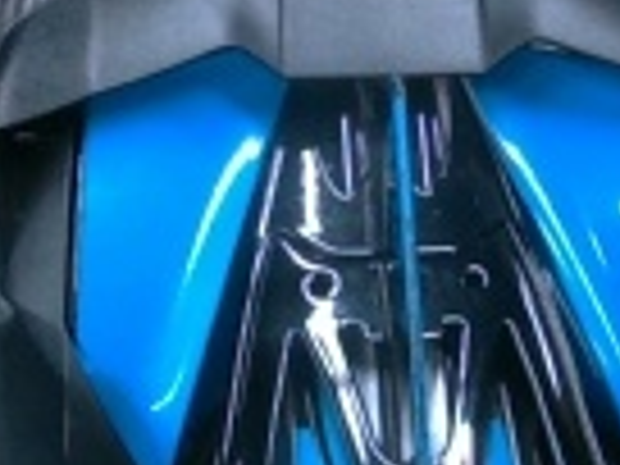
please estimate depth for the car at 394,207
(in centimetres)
7.6

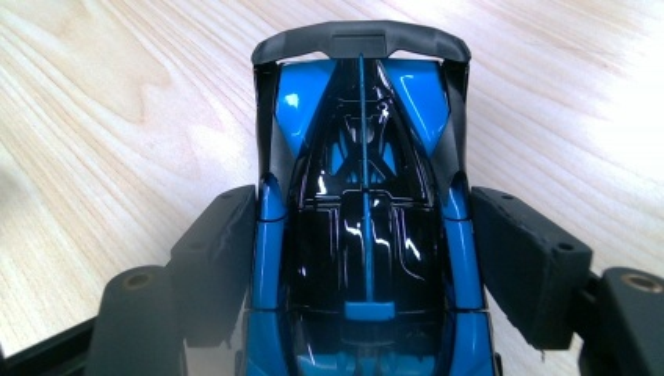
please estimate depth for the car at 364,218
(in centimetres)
7.9

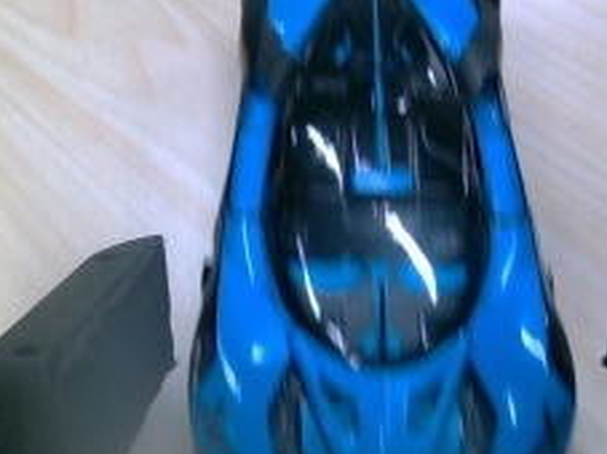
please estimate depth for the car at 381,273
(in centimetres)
10.8

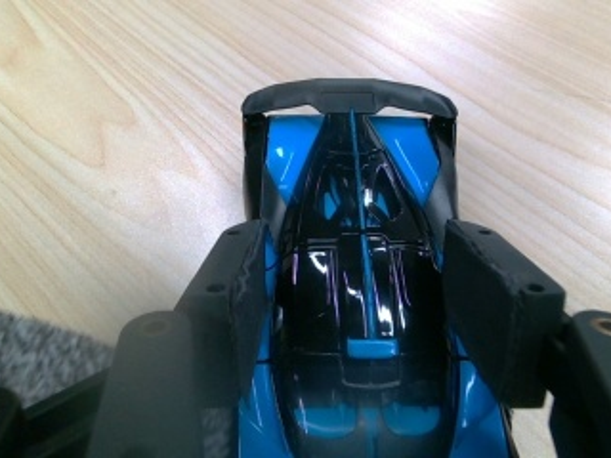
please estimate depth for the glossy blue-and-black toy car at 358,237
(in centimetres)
9.1

